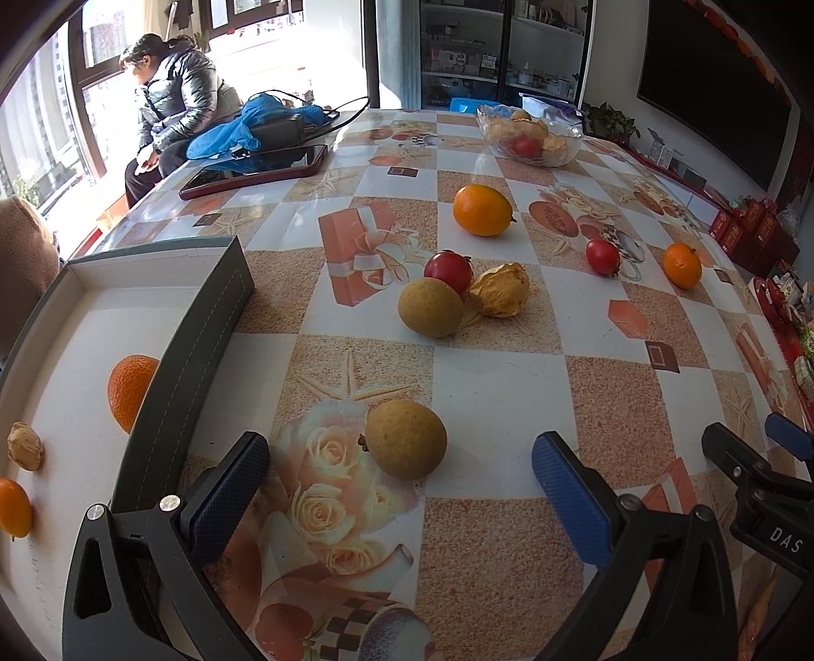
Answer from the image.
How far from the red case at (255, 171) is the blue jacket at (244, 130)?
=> About 3.7in apart.
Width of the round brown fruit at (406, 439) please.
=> Close to 1.1in.
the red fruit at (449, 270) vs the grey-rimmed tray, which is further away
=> The red fruit is the farther one.
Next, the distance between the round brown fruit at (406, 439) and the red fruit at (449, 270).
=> Straight line: 3.3in.
